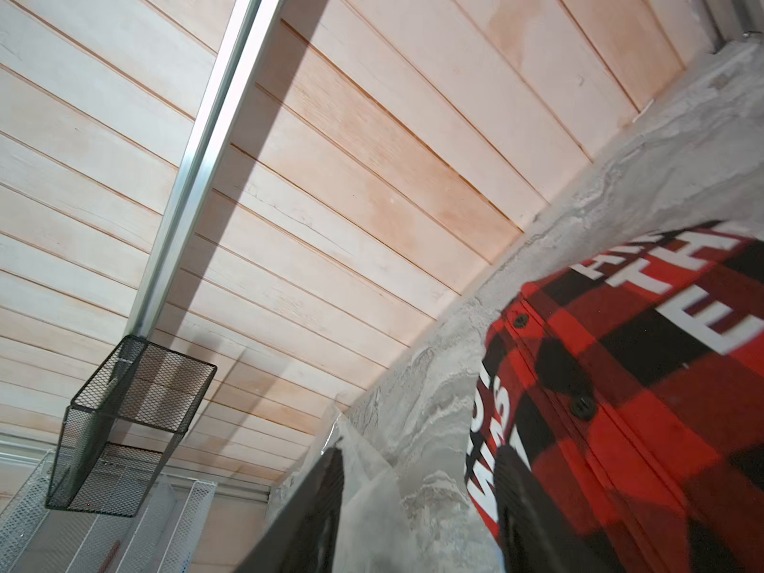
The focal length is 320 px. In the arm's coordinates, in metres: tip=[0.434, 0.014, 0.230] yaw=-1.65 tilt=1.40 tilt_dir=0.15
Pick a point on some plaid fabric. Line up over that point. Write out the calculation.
Plaid fabric: pixel (689, 378)
Spot straight below the gripper: (611, 525)
Offset right in the image ≈ 0.051 m
Offset up in the image ≈ 0.048 m
Image right, in the arm's axes = (cos(yaw), sin(yaw)) = (cos(-1.65), sin(-1.65)) = (-0.079, -0.997)
Image up, in the arm's axes = (-sin(yaw), cos(yaw)) = (0.997, -0.079)
Move = offset right × image right + offset up × image up = 0.051 × (-0.079, -0.997) + 0.048 × (0.997, -0.079) = (0.044, -0.055) m
Target = tip + move = (0.434, 0.014) + (0.044, -0.055) = (0.478, -0.041) m
Length of the move = √(0.044² + (-0.055)²) = 0.070 m
Already lined up (within 0.02 m)? 0.070 ≥ 0.02, so no
